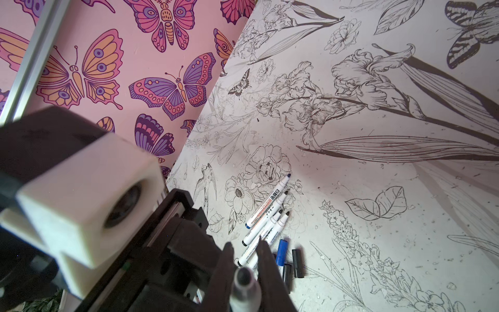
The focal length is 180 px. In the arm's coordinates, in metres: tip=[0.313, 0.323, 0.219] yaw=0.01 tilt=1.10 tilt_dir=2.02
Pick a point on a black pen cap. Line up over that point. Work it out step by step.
Black pen cap: pixel (297, 252)
Going straight down, the gripper lands at: (343, 248)
Error right in the picture ≈ -0.063 m
Error up in the picture ≈ -0.005 m
Picture right, in the arm's axes = (cos(yaw), sin(yaw)) = (cos(0.01), sin(0.01)) = (1.000, 0.010)
Picture up, in the arm's axes = (-sin(yaw), cos(yaw)) = (-0.010, 1.000)
Move = error right × picture right + error up × picture up = -0.063 × (1.000, 0.010) + (-0.005) × (-0.010, 1.000) = (-0.063, -0.006) m
New position = tip + move = (0.313, 0.323) + (-0.063, -0.006) = (0.250, 0.317) m
Length of the move = √((-0.063)² + (-0.006)²) = 0.063 m
Lined up before moving (within 0.02 m)? 0.063 ≥ 0.02, so no
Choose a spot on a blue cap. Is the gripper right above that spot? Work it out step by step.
Blue cap: pixel (283, 244)
Going straight down, the gripper lands at: (343, 248)
Error right in the picture ≈ -0.084 m
Error up in the picture ≈ 0.006 m
Picture right, in the arm's axes = (cos(yaw), sin(yaw)) = (cos(0.01), sin(0.01)) = (1.000, 0.010)
Picture up, in the arm's axes = (-sin(yaw), cos(yaw)) = (-0.010, 1.000)
Move = error right × picture right + error up × picture up = -0.084 × (1.000, 0.010) + 0.006 × (-0.010, 1.000) = (-0.084, 0.005) m
New position = tip + move = (0.313, 0.323) + (-0.084, 0.005) = (0.229, 0.328) m
Length of the move = √((-0.084)² + 0.005²) = 0.084 m
Lined up (within 0.02 m)? 0.084 ≥ 0.02, so no
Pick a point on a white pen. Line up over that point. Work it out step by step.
White pen: pixel (281, 184)
Going straight down, the gripper lands at: (343, 248)
Error right in the picture ≈ -0.073 m
Error up in the picture ≈ 0.095 m
Picture right, in the arm's axes = (cos(yaw), sin(yaw)) = (cos(0.01), sin(0.01)) = (1.000, 0.010)
Picture up, in the arm's axes = (-sin(yaw), cos(yaw)) = (-0.010, 1.000)
Move = error right × picture right + error up × picture up = -0.073 × (1.000, 0.010) + 0.095 × (-0.010, 1.000) = (-0.074, 0.094) m
New position = tip + move = (0.313, 0.323) + (-0.074, 0.094) = (0.239, 0.417) m
Length of the move = √((-0.074)² + 0.094²) = 0.120 m
Lined up before moving (within 0.02 m)? 0.120 ≥ 0.02, so no
